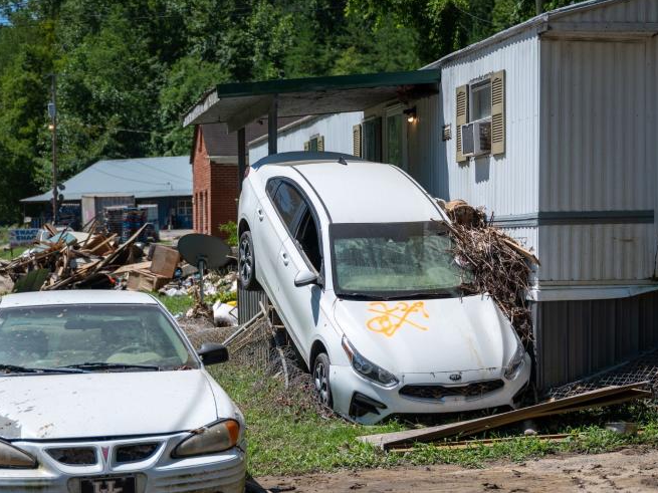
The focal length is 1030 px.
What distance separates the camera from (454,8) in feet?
112

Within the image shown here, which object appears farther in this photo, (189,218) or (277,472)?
(189,218)

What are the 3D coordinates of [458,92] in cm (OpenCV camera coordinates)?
(174, -206, 1383)

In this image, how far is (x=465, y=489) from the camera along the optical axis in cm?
756

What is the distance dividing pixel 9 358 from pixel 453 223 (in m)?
6.46

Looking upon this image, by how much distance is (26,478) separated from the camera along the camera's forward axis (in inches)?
227

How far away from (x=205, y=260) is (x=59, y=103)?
62.5 meters

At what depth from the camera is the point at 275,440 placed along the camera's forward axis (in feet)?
30.9

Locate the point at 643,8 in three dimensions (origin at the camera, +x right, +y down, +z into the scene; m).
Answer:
(3.47, -2.63, 11.39)

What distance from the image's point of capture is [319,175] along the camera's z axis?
510 inches

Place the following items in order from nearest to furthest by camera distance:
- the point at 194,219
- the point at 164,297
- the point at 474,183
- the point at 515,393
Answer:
the point at 515,393
the point at 474,183
the point at 164,297
the point at 194,219

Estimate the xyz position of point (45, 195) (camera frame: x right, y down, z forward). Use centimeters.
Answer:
(-1993, -360, 7311)

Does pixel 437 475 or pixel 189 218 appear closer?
pixel 437 475

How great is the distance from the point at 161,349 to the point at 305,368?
4.79 metres

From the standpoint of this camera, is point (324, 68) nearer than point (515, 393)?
No

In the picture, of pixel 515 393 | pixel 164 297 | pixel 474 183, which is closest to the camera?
pixel 515 393

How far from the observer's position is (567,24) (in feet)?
36.7

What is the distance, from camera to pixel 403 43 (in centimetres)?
5286

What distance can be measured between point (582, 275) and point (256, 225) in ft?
14.5

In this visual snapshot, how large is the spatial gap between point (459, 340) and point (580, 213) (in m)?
2.30

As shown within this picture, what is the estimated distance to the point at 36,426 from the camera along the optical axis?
600cm

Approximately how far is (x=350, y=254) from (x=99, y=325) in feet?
14.1

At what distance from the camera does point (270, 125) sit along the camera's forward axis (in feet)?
53.5
